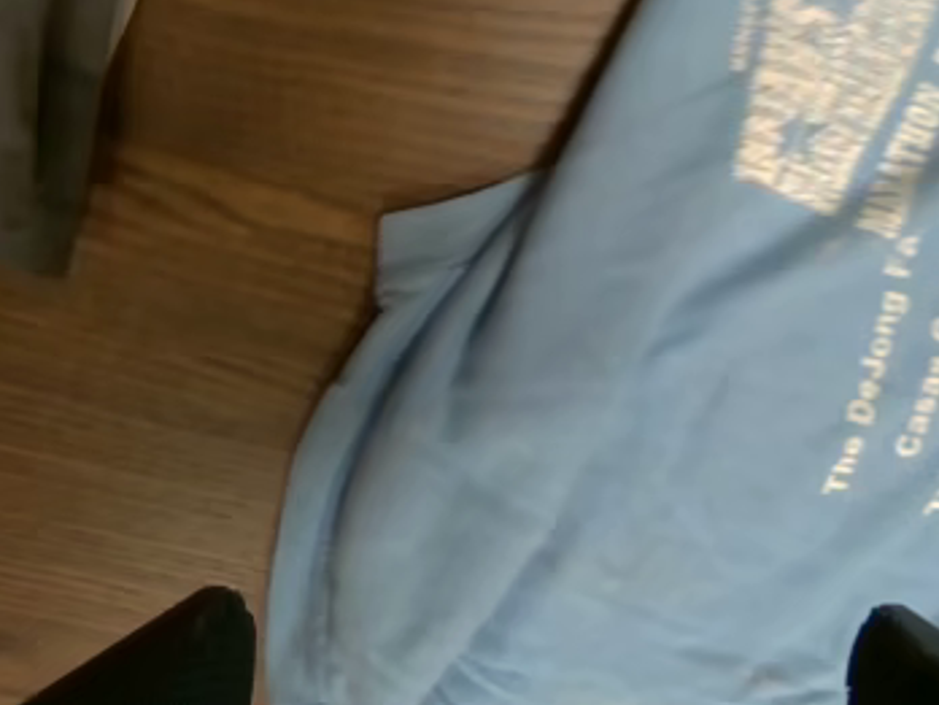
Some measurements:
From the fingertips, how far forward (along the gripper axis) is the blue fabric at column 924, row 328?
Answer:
17.9 centimetres
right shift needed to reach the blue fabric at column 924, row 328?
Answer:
Yes
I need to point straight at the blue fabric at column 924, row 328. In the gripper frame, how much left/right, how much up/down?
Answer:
Right: 11.7 centimetres / down: 5.1 centimetres
